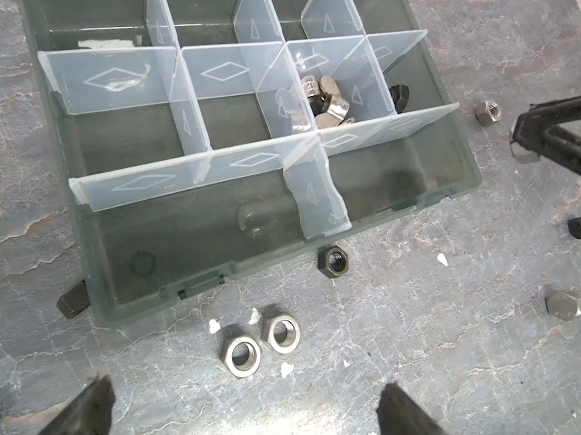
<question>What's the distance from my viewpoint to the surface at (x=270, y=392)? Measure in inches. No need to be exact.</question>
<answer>8 in.</answer>
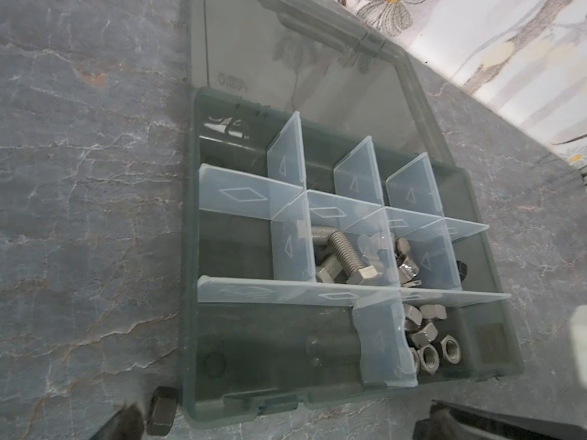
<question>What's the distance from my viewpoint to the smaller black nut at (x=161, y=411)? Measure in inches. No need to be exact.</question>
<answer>7 in.</answer>
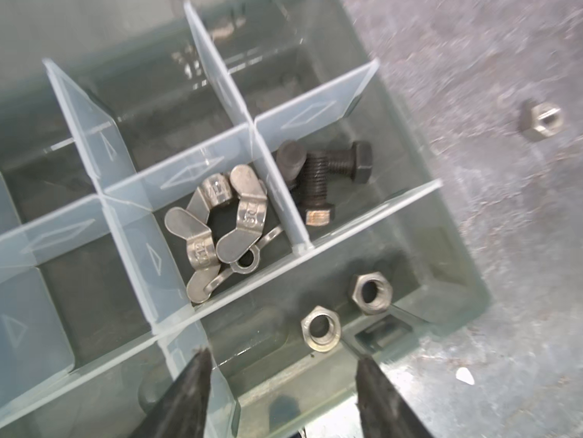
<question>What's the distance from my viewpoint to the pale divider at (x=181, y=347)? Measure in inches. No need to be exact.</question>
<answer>5 in.</answer>
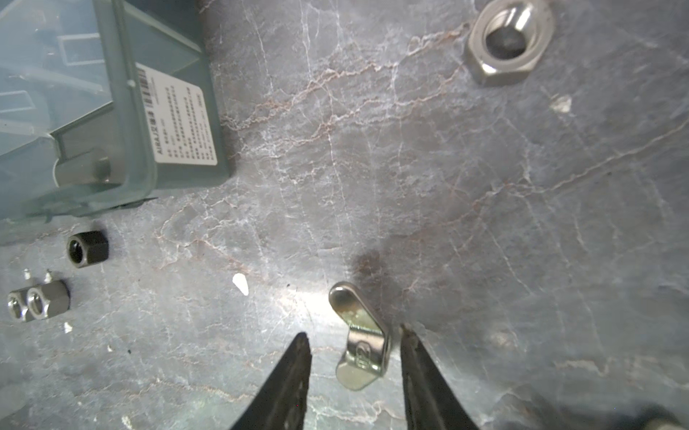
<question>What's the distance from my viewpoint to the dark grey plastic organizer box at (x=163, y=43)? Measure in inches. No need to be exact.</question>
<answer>4 in.</answer>
